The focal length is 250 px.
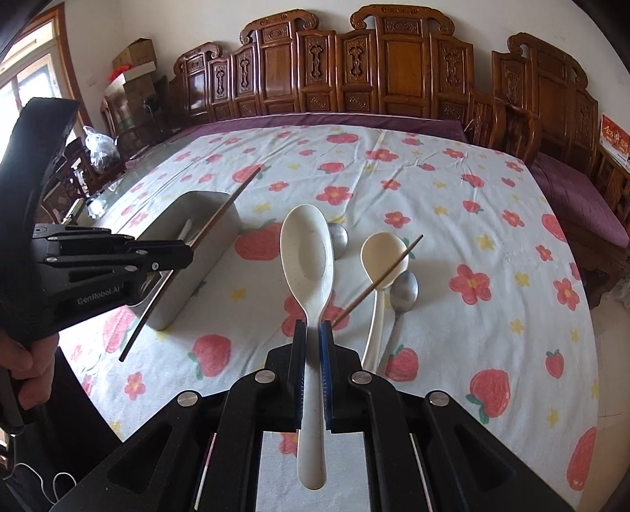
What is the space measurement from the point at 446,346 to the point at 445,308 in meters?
0.043

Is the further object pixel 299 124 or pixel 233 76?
pixel 233 76

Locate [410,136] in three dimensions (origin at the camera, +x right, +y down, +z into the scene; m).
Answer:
(0.243, -0.306, 0.552)

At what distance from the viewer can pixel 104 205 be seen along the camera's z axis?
1.924 ft

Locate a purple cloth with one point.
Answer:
[314,120]

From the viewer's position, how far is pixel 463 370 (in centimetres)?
18.2

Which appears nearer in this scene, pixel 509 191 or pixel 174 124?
pixel 509 191

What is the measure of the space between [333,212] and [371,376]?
301mm

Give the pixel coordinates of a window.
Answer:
(27, 82)

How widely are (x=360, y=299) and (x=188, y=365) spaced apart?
19.4 cm

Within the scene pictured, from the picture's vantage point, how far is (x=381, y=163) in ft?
1.480

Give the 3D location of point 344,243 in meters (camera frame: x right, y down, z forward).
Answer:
(0.036, -0.016, 0.301)

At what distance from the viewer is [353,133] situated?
0.584 meters

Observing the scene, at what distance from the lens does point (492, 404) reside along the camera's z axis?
0.498 feet

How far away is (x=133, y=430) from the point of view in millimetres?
161

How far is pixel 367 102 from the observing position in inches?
42.42

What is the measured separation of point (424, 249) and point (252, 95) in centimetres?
149.6

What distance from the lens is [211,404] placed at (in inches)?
2.62

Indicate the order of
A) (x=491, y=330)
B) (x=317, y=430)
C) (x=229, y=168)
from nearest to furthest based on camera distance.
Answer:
(x=317, y=430), (x=491, y=330), (x=229, y=168)
